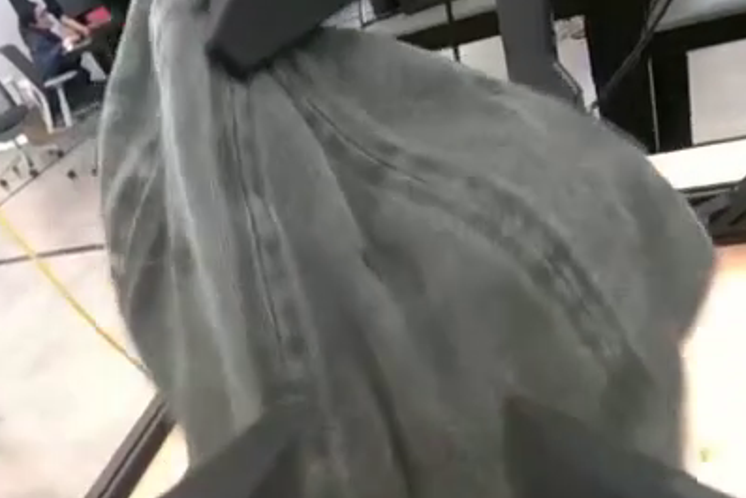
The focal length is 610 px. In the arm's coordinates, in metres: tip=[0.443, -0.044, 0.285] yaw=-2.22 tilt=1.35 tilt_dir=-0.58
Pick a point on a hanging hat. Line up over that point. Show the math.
Hanging hat: at (393, 247)
Spot straight below the gripper: (397, 416)
Gap right in the image ≈ 0.006 m
Gap up in the image ≈ 0.020 m
Image right, in the arm's axes = (cos(yaw), sin(yaw)) = (cos(-2.22), sin(-2.22)) = (-0.605, -0.797)
Image up, in the arm's axes = (-sin(yaw), cos(yaw)) = (0.797, -0.605)
Move = gap right × image right + gap up × image up = 0.006 × (-0.605, -0.797) + 0.020 × (0.797, -0.605) = (0.012, -0.017) m
Target = tip + move = (0.443, -0.044) + (0.012, -0.017) = (0.455, -0.061) m
Length of the move = √(0.012² + (-0.017)²) = 0.021 m
Lined up before moving (within 0.02 m)? 0.021 ≥ 0.02, so no
